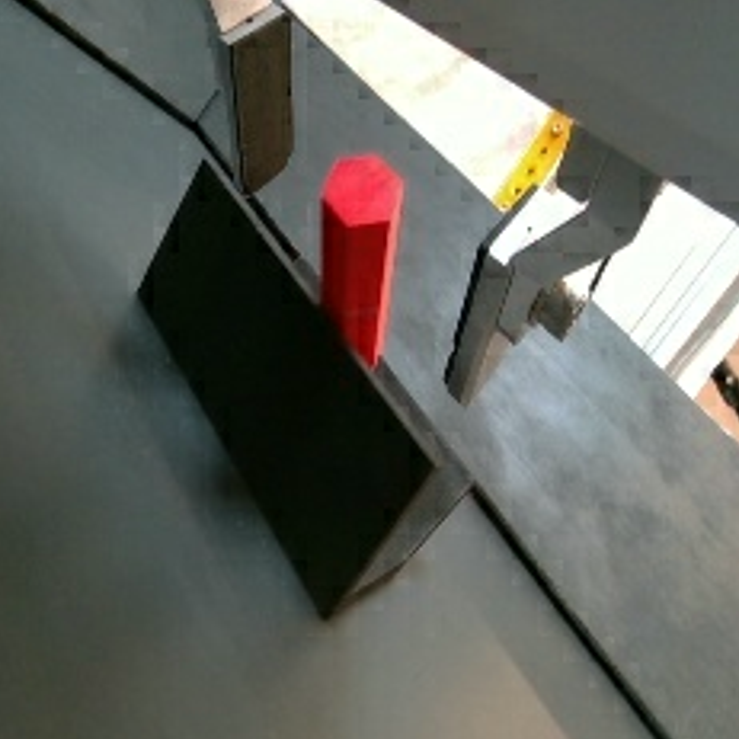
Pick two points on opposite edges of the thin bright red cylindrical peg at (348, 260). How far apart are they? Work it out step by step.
Real span ≈ 1.9 cm
Edge pixels: (324, 260), (391, 260)
Span in pixels = 391 - 324 = 67 px
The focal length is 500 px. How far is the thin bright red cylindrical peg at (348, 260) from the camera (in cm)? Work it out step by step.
Distance from the camera = focal length × real span / span in pixels = 500 × 1.9 / 67 = 14.2 cm
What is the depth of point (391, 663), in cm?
15.6
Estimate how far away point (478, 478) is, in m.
0.36
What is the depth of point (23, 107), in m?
0.24
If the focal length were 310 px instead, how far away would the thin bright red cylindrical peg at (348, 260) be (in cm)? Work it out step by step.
Distance from the camera = focal length × real span / span in pixels = 310 × 1.9 / 67 = 8.8 cm
